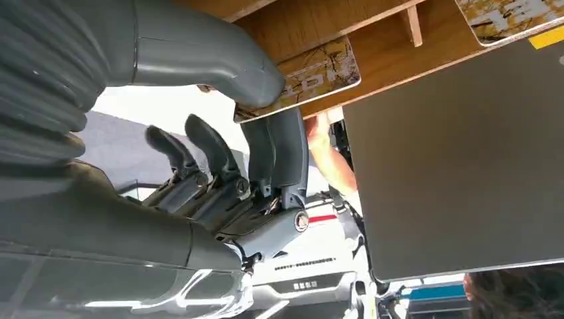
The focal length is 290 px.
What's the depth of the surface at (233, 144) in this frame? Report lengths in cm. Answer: Around 59 centimeters.
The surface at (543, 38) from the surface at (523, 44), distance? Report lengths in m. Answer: It comes to 0.01 meters.
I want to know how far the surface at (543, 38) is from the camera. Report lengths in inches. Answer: Depth: 8 inches.
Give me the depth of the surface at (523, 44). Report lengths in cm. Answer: I'd say 21 centimeters.
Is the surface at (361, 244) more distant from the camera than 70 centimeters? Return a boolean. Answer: True
